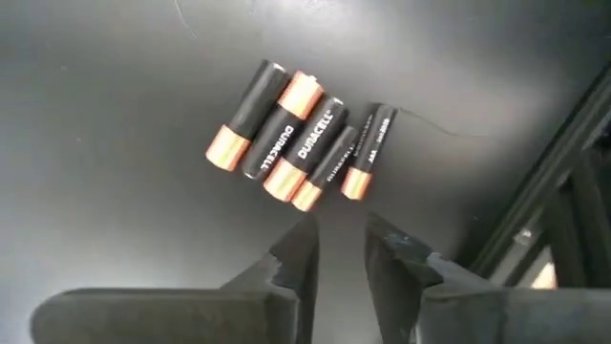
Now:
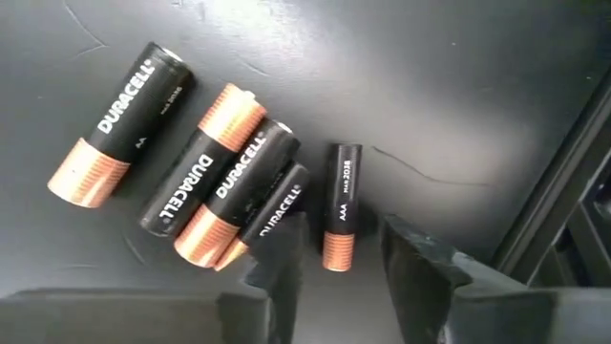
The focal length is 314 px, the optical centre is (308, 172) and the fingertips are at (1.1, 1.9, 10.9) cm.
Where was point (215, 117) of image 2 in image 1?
[289, 95]
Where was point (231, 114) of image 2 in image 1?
[301, 93]
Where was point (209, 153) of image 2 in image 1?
[290, 123]
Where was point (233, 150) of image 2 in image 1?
[302, 119]
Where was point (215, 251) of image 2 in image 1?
[291, 190]
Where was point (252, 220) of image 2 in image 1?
[316, 168]
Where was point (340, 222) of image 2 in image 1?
[367, 162]
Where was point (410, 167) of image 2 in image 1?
[431, 125]
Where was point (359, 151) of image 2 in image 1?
[394, 113]
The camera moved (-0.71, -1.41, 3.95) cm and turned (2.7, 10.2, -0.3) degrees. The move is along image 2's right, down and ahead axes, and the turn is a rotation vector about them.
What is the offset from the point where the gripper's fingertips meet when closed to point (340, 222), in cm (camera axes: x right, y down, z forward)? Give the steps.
Match in image 1: (367, 162)
Lens distortion: small
Corrected for the turn = (367, 162) rotated by (-2.7, -10.2, 0.3) degrees = (310, 177)
Shift in y = 177 - 222 = -45 px
Pixels from centre = 177 - 172 = 5 px
Depth = (focal length · move down - pixels from centre · move ahead) / shift = (314 · (-1.41) - 5 · 3.95) / (-45) = (-442.74 - 19.75) / (-45) = -462.49 / (-45) = 10.3 cm
Right of the camera = (x - centre x) · depth / focal length = (340 - 308) · 10.3 / 314 = 1.0 cm
Down from the camera = (y - centre y) · depth / focal length = (222 - 172) · 10.3 / 314 = 1.6 cm
From the fingertips = (right, down, depth) - fingertips = (1.0, 1.6, 10.3) - (1.1, 1.9, 10.9) = (-0.1, -0.3, -0.6) cm
If I closed now, would that point be between the fingertips? yes
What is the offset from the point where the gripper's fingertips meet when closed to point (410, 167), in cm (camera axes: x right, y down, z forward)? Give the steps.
Match in image 1: (431, 125)
Lens distortion: small
Corrected for the turn = (431, 125) rotated by (-2.7, -10.2, 0.3) degrees = (370, 143)
Shift in x = 370 - 410 = -40 px
Pixels from centre = 370 - 308 = 62 px
Depth = (focal length · move right - pixels from centre · move ahead) / shift = (314 · (-0.71) - 62 · 3.95) / (-40) = (-222.94 - 244.9) / (-40) = -467.84 / (-40) = 11.7 cm
Right of the camera = (x - centre x) · depth / focal length = (410 - 308) · 11.7 / 314 = 3.8 cm
Down from the camera = (y - centre y) · depth / focal length = (167 - 172) · 11.7 / 314 = -0.2 cm
From the fingertips = (right, down, depth) - fingertips = (3.8, -0.2, 11.7) - (1.1, 1.9, 10.9) = (2.7, -2.1, 0.8) cm
If I closed now, would that point be between the fingertips? maybe
